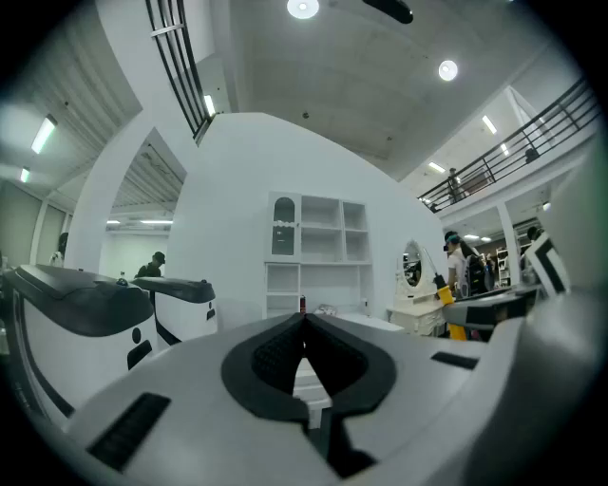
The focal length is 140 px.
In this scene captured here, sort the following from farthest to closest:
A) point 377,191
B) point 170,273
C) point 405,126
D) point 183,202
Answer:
point 405,126, point 377,191, point 183,202, point 170,273

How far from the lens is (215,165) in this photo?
1.587 metres

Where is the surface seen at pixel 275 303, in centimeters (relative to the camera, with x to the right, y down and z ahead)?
(-26.9, 59.3, 132.2)

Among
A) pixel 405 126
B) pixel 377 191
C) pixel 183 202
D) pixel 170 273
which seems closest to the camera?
pixel 170 273

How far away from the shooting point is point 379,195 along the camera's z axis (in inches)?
72.03

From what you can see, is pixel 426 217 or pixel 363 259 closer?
pixel 363 259

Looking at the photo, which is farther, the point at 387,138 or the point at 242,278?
the point at 387,138

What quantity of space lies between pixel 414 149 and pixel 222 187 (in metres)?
5.776

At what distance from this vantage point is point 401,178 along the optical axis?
4.100 metres

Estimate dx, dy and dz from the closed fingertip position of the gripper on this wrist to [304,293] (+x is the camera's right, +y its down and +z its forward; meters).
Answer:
(0.010, 0.463, 1.285)

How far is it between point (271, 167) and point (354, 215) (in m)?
1.198

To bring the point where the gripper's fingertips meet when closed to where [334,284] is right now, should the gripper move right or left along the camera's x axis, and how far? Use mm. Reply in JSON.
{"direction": "right", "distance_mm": 331}

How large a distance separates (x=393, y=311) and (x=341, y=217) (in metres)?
1.237

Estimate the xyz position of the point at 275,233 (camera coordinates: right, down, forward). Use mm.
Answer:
(-237, -82, 1212)

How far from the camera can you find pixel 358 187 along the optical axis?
1.795m

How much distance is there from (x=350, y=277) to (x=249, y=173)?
5.641 feet

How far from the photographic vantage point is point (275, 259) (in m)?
1.160

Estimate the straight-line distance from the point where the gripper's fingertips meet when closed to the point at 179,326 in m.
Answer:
0.999

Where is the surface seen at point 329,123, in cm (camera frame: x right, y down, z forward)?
(85.9, -386.6, 383.5)

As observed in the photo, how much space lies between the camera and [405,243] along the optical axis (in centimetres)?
171.4

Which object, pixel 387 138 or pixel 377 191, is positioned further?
pixel 387 138

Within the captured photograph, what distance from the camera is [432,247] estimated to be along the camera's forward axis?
1791 millimetres

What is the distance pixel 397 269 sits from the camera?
161.4 centimetres

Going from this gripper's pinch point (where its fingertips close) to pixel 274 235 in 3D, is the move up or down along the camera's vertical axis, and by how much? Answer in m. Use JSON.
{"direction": "up", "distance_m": 0.111}

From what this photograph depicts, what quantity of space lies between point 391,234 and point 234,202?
6.520 feet

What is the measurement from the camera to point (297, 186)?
1659 millimetres

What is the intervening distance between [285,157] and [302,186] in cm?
52.8
